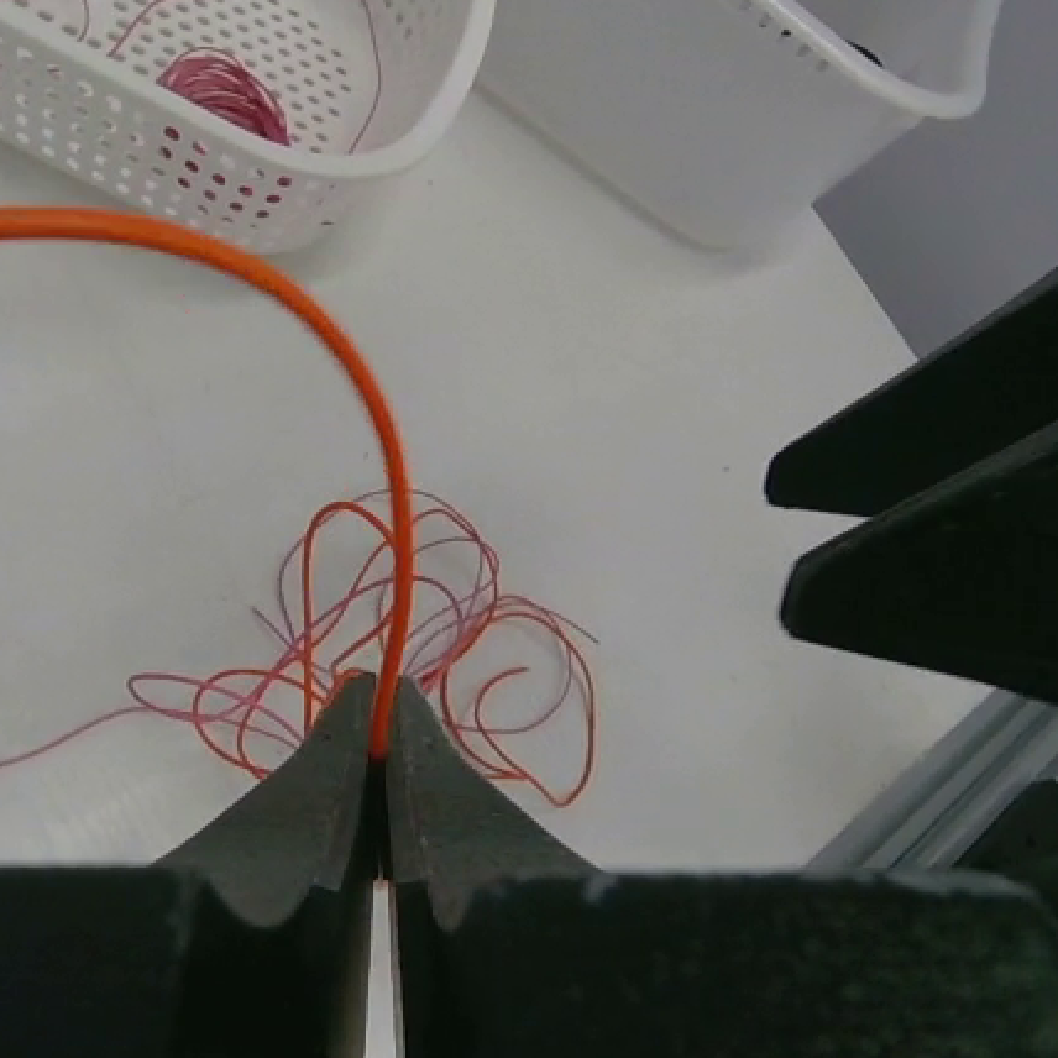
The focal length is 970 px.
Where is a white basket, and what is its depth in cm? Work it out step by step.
Location: (720, 100)
Edges: (517, 112), (972, 112)
Apparent size = 972 - 517 = 455 px
Actual size ≈ 23.0 cm
Distance from the camera = focal length × actual size / apparent size = 970 × 23.0 / 455 = 49.0 cm
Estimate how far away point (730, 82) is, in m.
0.475
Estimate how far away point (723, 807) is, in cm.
44.2
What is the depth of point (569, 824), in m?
0.406
